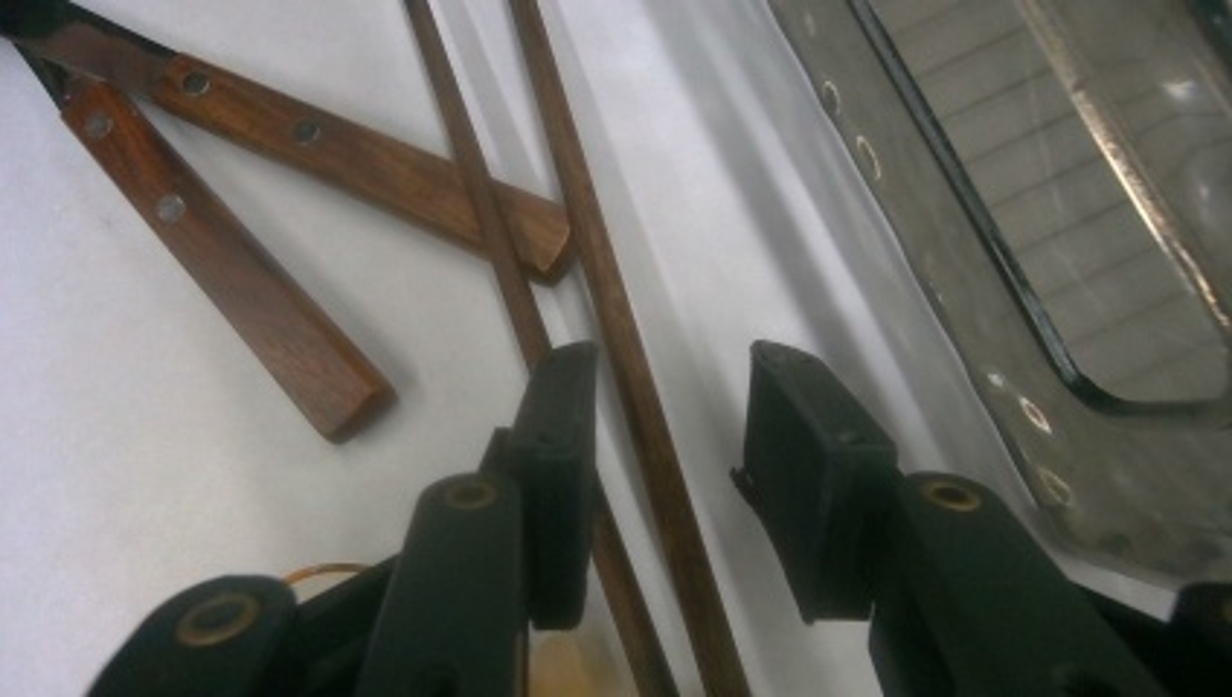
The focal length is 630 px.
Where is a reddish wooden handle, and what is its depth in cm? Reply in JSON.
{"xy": [326, 376], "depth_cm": 12.5}
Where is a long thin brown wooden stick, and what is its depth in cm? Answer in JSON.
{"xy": [695, 585], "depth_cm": 12.1}
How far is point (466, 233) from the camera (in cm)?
12.7
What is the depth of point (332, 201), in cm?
14.0
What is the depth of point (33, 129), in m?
0.147
